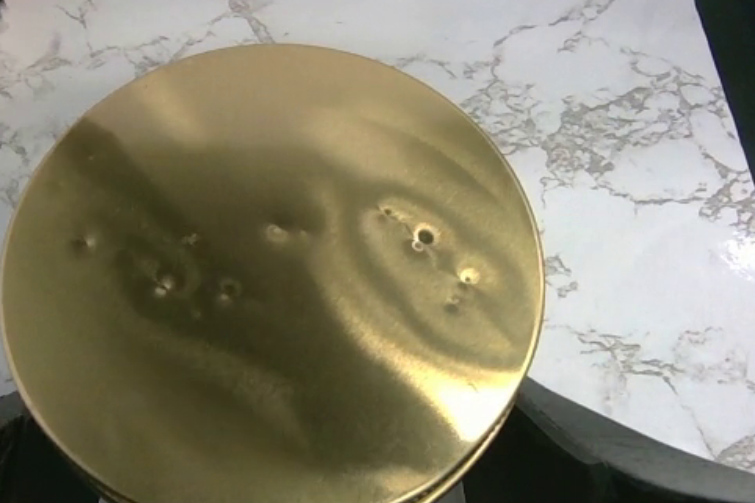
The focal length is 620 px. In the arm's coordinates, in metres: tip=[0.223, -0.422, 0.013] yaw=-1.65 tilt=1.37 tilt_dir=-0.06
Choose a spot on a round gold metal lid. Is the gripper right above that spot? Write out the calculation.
Round gold metal lid: pixel (273, 267)
Going straight down, the gripper lands at: (284, 357)
Offset right in the image ≈ 0.003 m
Offset up in the image ≈ -0.010 m (as if seen from straight overhead; perspective puts the point's pixel above the landing spot)
Image right, in the arm's axes = (cos(yaw), sin(yaw)) = (cos(-1.65), sin(-1.65)) = (-0.079, -0.997)
Image up, in the arm's axes = (-sin(yaw), cos(yaw)) = (0.997, -0.079)
Move = offset right * image right + offset up * image up = 0.003 * (-0.079, -0.997) + (-0.010) * (0.997, -0.079) = (-0.010, -0.002) m
Goal = tip + move = (0.223, -0.422) + (-0.010, -0.002) = (0.213, -0.424) m
Distance to move = sqrt((-0.010)^2 + (-0.002)^2) = 0.010 m
Lined up (within 0.02 m)? 0.010 < 0.02, so yes
